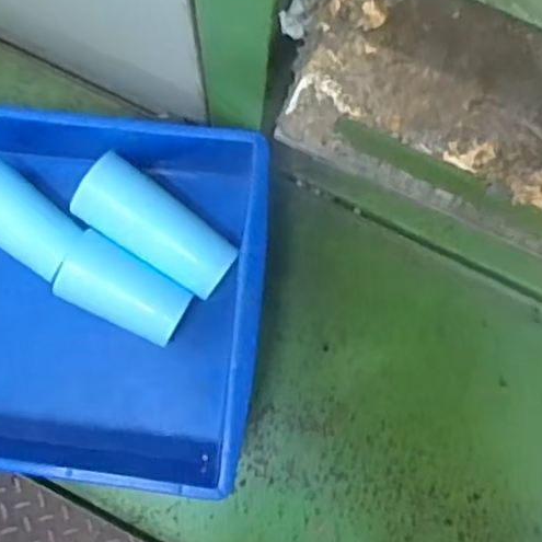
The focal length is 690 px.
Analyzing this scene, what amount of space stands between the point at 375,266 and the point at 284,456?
0.185m

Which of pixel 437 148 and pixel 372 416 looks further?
pixel 372 416

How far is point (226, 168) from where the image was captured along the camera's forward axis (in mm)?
535

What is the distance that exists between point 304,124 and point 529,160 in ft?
0.331

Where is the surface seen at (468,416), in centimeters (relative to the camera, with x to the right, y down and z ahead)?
(16.8, 12.6, 61.9)

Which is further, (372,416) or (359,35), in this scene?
(372,416)

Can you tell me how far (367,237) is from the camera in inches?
24.62

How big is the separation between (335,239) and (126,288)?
19.1 centimetres

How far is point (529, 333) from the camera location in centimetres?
62.9

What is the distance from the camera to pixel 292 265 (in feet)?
2.026

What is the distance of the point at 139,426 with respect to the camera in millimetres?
583

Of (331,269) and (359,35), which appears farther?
(331,269)

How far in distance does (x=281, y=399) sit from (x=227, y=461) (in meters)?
0.123

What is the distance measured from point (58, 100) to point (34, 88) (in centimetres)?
2.9

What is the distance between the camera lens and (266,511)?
1.978 feet

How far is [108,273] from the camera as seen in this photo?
55.5 cm

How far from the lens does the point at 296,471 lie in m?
0.607

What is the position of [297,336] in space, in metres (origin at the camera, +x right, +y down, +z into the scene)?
(0.021, 0.058, 0.617)

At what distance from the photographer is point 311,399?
0.613m

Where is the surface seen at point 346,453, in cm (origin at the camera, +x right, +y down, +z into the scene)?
(6.3, 15.8, 60.9)

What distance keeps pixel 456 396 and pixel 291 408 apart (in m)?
0.142
